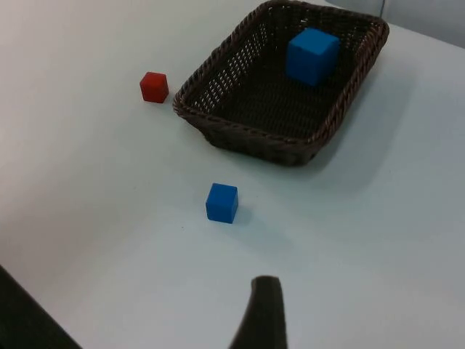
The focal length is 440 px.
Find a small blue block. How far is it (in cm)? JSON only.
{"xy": [221, 203], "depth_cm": 46.3}
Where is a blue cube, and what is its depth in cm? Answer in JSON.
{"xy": [314, 50], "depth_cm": 57.1}
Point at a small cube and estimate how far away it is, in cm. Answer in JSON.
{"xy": [154, 83], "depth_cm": 60.2}
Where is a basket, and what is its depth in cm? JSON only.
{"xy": [240, 98], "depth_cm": 60.0}
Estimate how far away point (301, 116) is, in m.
0.57
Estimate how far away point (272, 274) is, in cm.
43.7
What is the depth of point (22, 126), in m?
0.60
